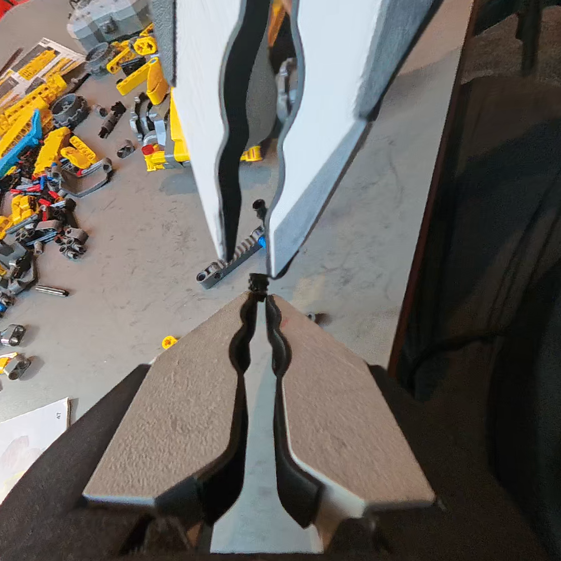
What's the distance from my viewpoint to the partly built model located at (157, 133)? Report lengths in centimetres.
Estimated at 25.0 centimetres.

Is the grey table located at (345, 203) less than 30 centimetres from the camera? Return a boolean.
true

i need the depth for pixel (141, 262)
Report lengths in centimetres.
The camera is 24.2 centimetres from pixel (141, 262).

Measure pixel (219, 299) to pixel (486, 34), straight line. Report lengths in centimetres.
The distance is about 148.4 centimetres.

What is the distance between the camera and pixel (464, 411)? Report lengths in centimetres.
Around 22.2 centimetres.

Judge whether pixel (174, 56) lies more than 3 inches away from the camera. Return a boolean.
true

